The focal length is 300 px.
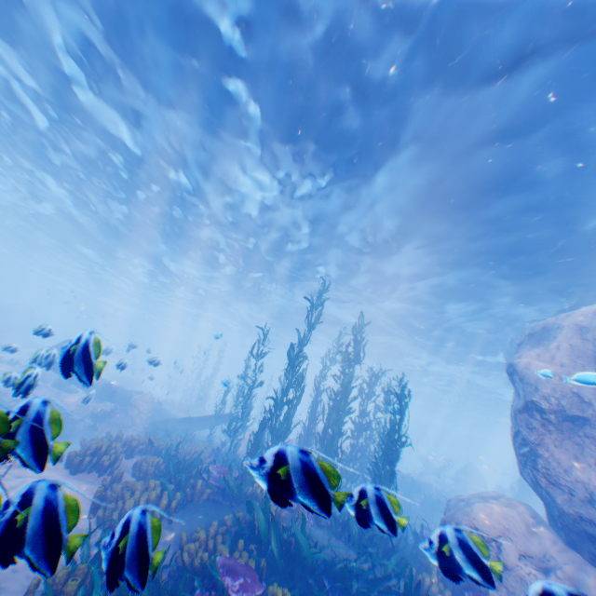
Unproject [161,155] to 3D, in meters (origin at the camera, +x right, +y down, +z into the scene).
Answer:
(-6.59, -6.91, 14.40)

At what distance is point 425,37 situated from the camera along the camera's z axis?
7344mm

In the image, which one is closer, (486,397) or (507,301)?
(507,301)

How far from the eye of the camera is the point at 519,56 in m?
7.11

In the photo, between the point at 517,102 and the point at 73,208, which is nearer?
the point at 517,102

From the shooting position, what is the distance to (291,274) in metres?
21.8

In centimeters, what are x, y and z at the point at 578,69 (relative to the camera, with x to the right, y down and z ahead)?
(658, -536, 698)

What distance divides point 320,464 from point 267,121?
1171cm

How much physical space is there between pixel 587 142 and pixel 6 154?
95.5 ft

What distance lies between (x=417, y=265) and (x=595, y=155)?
320 inches

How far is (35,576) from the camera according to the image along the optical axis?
16.4ft

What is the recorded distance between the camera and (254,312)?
3378 centimetres

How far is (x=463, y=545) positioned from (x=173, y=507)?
690 cm

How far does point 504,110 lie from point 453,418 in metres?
60.4

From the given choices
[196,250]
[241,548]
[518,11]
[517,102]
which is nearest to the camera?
[241,548]

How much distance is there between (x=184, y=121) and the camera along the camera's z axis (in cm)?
1209

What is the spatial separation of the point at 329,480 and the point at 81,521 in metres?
7.84

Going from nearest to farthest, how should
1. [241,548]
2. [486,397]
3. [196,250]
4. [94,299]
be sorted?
[241,548], [196,250], [486,397], [94,299]

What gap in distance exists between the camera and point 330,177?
12.3m

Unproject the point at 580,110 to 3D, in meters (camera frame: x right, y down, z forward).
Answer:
(7.28, -4.83, 7.68)

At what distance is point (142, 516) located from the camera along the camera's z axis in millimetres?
2082

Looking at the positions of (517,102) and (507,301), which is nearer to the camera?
(517,102)

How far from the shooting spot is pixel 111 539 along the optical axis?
79.4 inches
